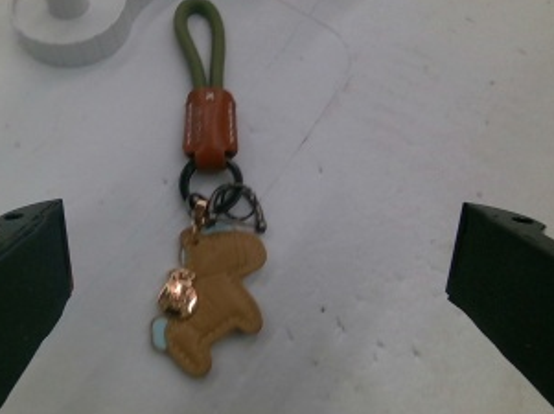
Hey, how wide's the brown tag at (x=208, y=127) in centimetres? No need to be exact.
2

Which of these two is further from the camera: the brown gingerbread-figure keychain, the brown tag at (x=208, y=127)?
brown tag

